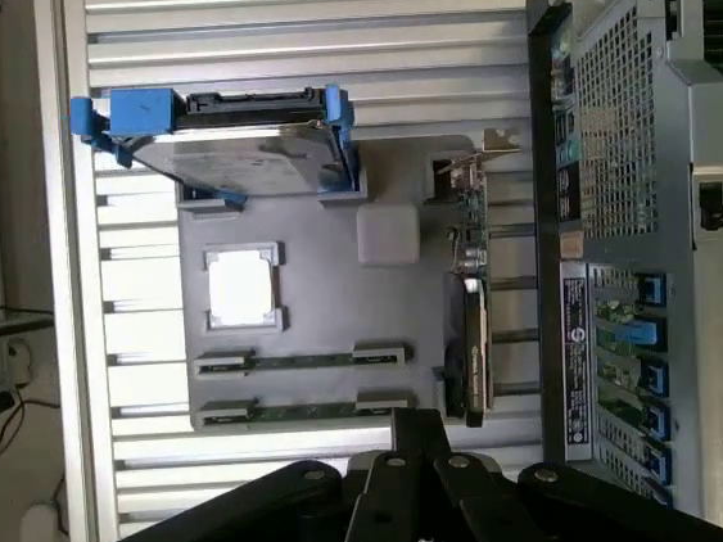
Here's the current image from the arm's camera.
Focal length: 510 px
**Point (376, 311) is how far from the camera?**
Approximately 366 millimetres

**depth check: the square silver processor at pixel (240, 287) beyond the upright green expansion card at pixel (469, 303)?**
Yes

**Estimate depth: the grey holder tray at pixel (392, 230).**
Approximately 229 millimetres

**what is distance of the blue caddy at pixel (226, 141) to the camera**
Approximately 231 millimetres

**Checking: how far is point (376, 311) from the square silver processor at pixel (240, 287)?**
Approximately 98 millimetres

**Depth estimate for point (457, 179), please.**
Approximately 311 millimetres

